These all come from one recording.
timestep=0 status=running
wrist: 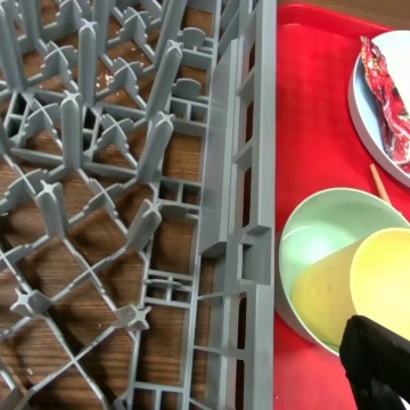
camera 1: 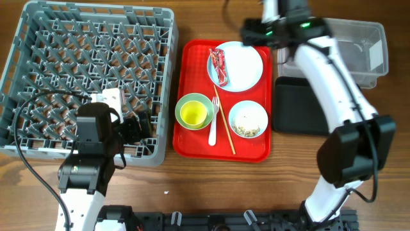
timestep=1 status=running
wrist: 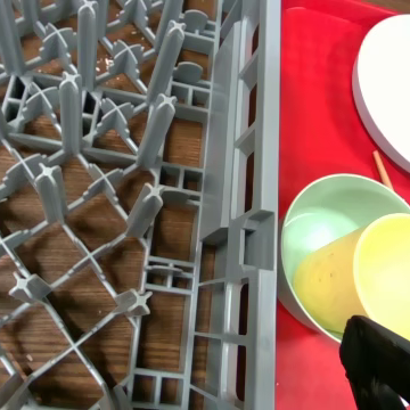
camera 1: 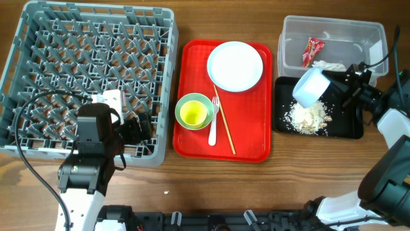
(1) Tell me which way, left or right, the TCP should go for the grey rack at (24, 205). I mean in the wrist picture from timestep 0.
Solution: My answer: left.
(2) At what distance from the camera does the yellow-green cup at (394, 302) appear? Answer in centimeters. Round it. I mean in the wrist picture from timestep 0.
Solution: 23 centimetres.
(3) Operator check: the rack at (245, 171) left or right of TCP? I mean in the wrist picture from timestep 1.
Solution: The rack at (245, 171)? right.
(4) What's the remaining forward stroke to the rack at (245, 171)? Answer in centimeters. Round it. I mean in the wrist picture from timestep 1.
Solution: That'd be 15 centimetres.
